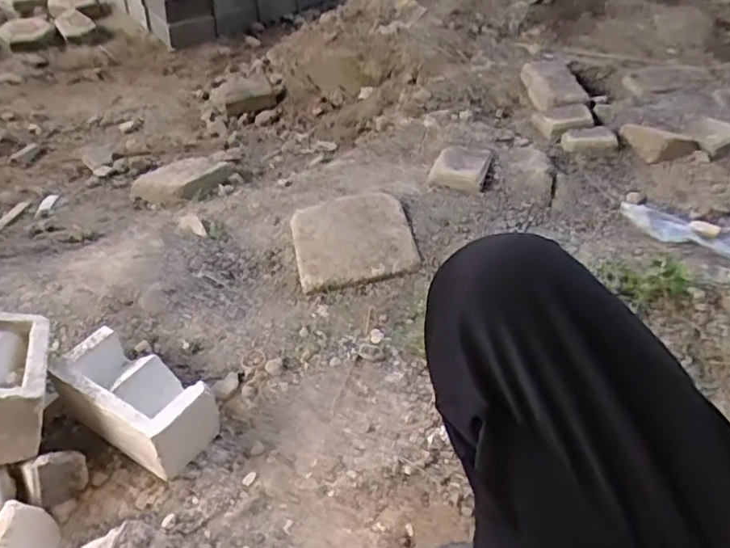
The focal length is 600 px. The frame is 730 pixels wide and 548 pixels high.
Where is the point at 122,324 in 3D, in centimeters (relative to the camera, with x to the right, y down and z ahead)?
(-38.4, 8.0, 95.5)

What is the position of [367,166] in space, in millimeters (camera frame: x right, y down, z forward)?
(5, -231, 1294)

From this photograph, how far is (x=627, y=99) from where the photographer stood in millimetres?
1534

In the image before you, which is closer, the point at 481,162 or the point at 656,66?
the point at 481,162

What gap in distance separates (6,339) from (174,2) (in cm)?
173.5

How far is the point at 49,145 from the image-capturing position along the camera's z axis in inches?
71.77

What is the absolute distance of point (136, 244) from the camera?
112.1cm

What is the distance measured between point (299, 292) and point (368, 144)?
55.3 cm

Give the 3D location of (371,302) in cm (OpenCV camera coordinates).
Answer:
(1.0, 4.6, 96.4)

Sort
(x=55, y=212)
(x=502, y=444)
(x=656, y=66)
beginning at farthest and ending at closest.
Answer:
1. (x=656, y=66)
2. (x=55, y=212)
3. (x=502, y=444)

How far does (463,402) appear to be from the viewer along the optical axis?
15.36 inches

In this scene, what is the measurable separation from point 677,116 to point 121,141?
4.950 feet

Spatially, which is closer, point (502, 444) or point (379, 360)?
point (502, 444)

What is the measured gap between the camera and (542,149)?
1261 millimetres

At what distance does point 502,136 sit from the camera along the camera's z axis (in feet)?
4.379

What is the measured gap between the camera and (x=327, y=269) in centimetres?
96.9

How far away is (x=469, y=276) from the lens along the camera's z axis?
1.306 feet

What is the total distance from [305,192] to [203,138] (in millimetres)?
736

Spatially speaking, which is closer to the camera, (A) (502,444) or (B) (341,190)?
(A) (502,444)

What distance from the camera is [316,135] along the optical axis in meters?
1.681

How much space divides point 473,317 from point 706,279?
31.30 inches

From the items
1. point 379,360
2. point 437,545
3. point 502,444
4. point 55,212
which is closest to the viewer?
point 502,444

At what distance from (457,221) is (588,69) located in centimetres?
81.6
